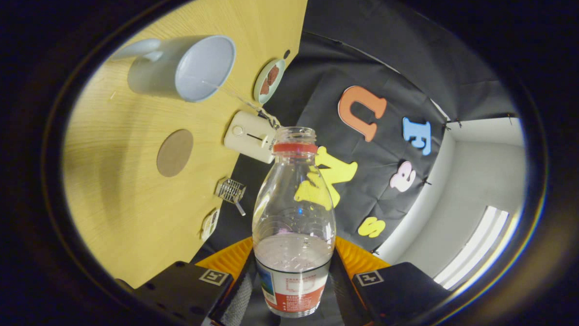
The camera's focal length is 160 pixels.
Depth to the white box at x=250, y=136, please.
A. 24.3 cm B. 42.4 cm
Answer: B
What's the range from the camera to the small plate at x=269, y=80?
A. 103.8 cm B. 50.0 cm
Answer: B
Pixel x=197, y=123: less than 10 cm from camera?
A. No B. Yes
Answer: A
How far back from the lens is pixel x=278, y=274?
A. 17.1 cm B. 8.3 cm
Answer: B
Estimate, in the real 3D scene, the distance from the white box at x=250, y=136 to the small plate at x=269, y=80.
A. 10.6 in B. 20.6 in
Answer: A
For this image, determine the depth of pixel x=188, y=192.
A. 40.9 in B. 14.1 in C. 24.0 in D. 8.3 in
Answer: B
